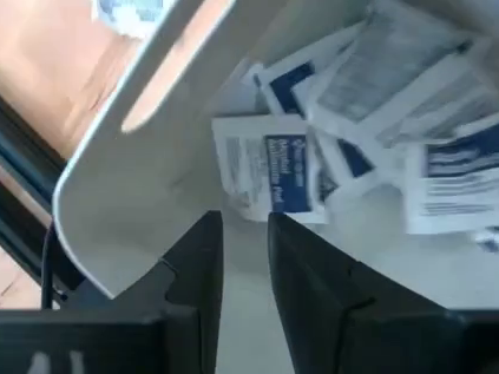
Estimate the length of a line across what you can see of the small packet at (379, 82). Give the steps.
Actual size: about 5.2 cm
Opposite edges: (345, 137), (423, 13)
Apparent size = sqrt((423 - 345)^2 + (137 - 13)^2) = 146 px
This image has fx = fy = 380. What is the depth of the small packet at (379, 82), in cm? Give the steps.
Depth = focal length * actual size / apparent size = 380 * 5.2 / 146 = 13.5 cm
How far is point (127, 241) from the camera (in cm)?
14.7
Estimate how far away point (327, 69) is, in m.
0.15
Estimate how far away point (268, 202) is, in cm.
18.0
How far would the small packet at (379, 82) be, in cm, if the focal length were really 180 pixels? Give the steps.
Depth = focal length * actual size / apparent size = 180 * 5.2 / 146 = 6.4 cm
